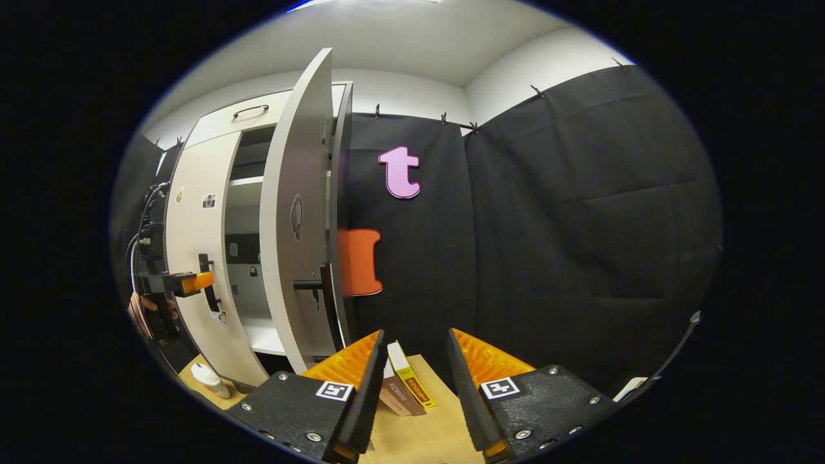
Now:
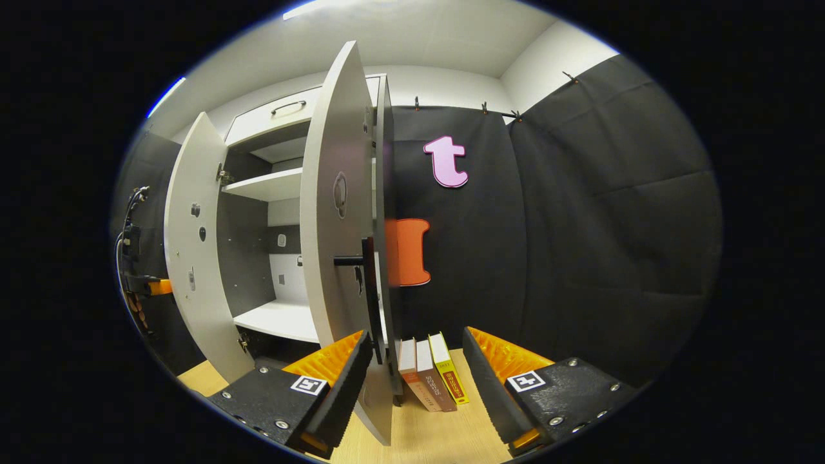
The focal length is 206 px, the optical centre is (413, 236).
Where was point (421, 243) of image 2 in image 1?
[373, 254]
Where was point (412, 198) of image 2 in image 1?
[364, 208]
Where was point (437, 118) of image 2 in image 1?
[395, 127]
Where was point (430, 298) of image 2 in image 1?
[382, 307]
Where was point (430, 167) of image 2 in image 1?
[384, 177]
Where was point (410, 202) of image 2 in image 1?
[362, 212]
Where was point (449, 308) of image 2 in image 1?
[401, 317]
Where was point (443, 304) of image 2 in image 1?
[395, 313]
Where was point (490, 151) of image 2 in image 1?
[443, 162]
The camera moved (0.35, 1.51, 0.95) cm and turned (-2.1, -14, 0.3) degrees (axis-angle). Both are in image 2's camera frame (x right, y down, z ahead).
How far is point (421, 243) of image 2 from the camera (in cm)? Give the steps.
Match in image 1: (373, 254)
Lens distortion: small
With the camera's turn undone = (373, 254) rotated by (2.1, 14, -0.3) degrees = (424, 246)
Parallax in x = 424 - 421 = 3 px, too small to triangulate
Estimated depth: about 72.2 cm
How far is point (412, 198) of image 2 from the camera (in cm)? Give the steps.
Match in image 1: (364, 208)
Lens distortion: small
With the camera's turn undone = (364, 208) rotated by (2.1, 14, -0.3) degrees = (415, 201)
Parallax in x = 415 - 412 = 3 px, too small to triangulate
Estimated depth: about 75.4 cm
